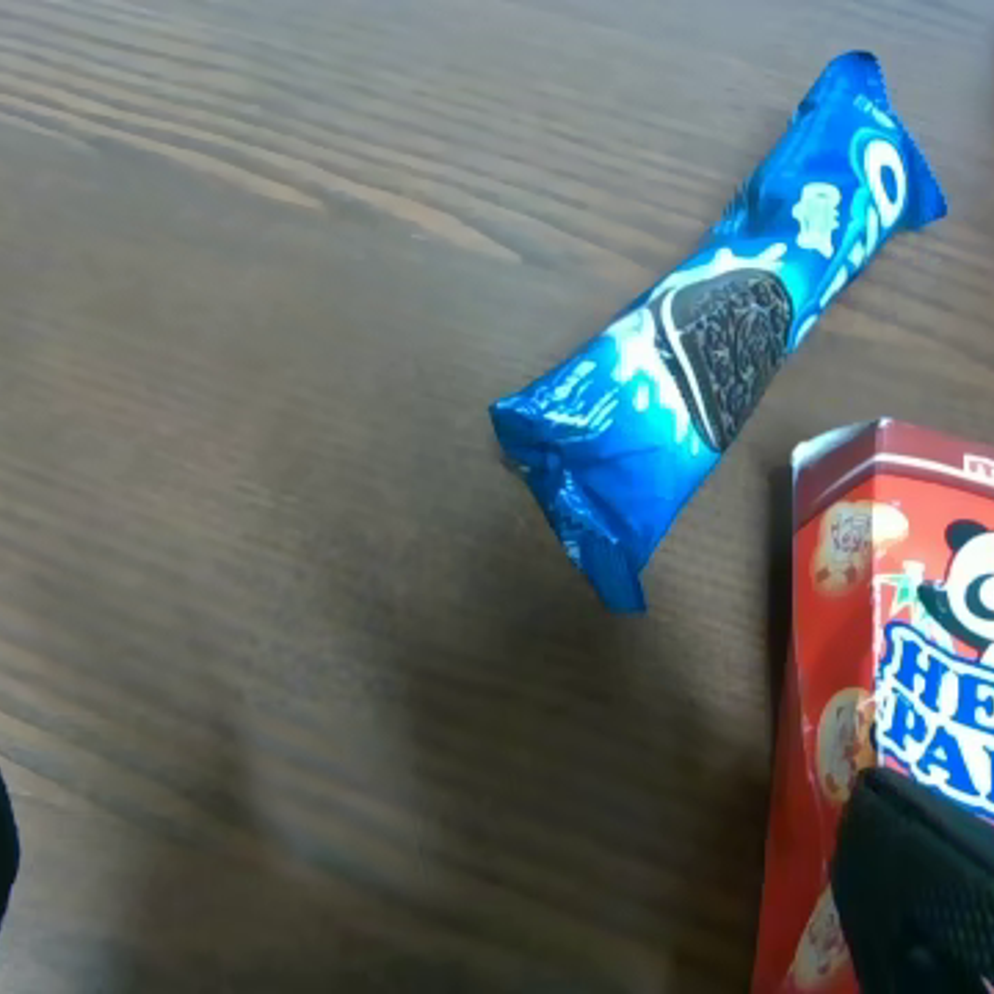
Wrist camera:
Side of the red Hello Panda box at pixel x=989, y=722 with respect to the end effector: left or right?
=> Right
You're trying to reach the blue Oreo packet at pixel x=716, y=316. Move left or right?
=> Right
How far ahead of the fingertips is the red Hello Panda box at pixel x=989, y=722, measured along the gripper's pointing direction? Round it. Spell it out.
=> Five centimetres
